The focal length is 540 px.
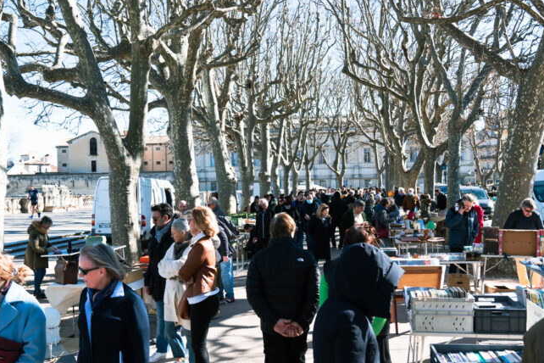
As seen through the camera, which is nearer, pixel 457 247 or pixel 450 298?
pixel 450 298

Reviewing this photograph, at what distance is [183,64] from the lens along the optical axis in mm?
14119

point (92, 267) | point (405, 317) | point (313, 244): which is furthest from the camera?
point (313, 244)

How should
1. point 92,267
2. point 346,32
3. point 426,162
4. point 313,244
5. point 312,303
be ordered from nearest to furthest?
point 92,267, point 312,303, point 313,244, point 346,32, point 426,162

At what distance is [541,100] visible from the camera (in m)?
9.60

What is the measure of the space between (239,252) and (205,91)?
278 inches

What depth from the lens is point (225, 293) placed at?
31.1 ft

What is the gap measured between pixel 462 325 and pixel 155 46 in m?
8.44

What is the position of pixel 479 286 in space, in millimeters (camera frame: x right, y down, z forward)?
(3165, 1599, 8187)

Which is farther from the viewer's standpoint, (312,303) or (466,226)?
(466,226)

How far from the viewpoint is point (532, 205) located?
332 inches

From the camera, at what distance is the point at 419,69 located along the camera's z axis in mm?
17403

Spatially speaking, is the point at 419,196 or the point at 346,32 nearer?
the point at 346,32

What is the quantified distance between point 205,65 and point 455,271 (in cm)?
909

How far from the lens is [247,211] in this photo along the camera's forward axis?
20.6 metres

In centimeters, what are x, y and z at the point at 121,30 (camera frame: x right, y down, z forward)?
(-403, -405, 1470)

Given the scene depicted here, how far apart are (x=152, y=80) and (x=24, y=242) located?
396 inches

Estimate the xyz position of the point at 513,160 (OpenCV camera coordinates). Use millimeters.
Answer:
(4530, -387, 10065)

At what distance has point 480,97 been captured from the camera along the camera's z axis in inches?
673

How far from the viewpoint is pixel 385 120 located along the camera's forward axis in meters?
24.2

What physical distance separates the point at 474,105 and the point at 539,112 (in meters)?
7.50

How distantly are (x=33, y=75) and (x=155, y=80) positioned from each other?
350cm

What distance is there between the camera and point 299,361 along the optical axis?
14.3 feet
